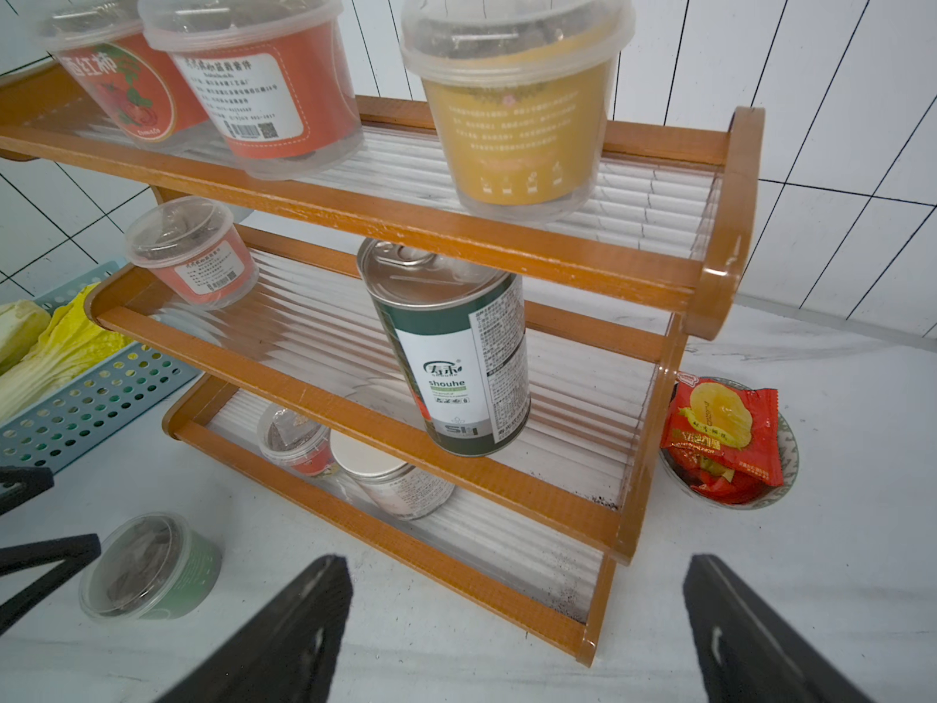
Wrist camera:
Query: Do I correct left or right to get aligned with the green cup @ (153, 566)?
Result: Relative to my fingers, the green cup @ (153, 566) is on my left.
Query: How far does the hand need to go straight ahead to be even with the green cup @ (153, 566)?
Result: The approach-axis offset between the TCP and the green cup @ (153, 566) is 0.151 meters.
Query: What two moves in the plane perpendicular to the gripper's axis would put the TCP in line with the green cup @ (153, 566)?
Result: The sideways and vertical offset from the gripper's axis to the green cup @ (153, 566) is 0.302 meters to the left and 0.205 meters down.
